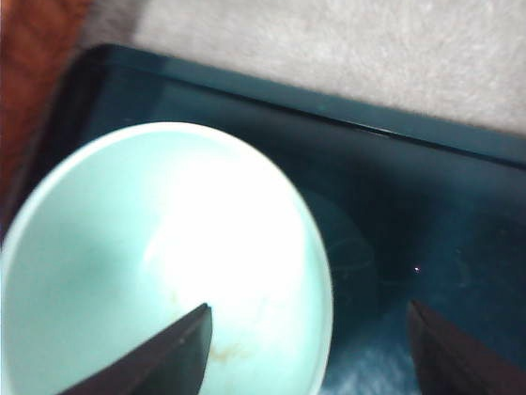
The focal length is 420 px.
> If the dark rectangular plate at 451,226 were knocked straight sideways toward the farther of the photo's left and right edges, which edge would it head for, left or right?
Left
> Is the left half of the image free of the part of the teal-green bowl at 142,273?
No
> Suppose the robot wants the teal-green bowl at 142,273 to leave its view as fast as possible. Should it rotate the camera right or left?
Right
